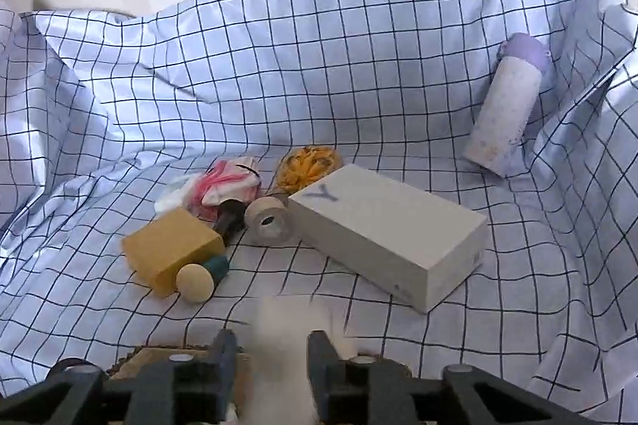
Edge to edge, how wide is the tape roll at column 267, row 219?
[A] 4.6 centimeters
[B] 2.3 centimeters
A
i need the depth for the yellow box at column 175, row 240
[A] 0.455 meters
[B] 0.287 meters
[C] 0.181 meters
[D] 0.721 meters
A
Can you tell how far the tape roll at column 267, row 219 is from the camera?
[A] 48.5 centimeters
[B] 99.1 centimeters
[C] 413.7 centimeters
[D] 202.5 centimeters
A
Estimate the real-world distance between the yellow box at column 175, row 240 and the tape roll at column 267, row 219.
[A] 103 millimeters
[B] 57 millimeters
A
